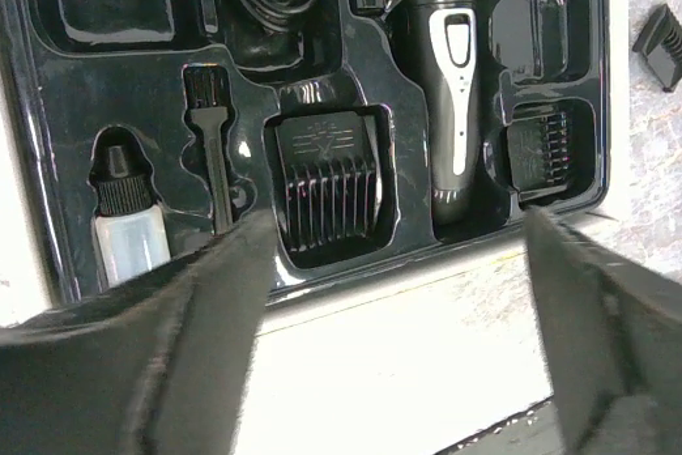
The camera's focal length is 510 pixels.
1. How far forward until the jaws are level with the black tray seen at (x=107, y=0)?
8.9 centimeters
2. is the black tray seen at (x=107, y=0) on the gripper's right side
no
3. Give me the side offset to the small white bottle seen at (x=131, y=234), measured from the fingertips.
8.9 centimeters to the left
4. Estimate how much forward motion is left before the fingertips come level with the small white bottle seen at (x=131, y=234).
0.8 centimeters
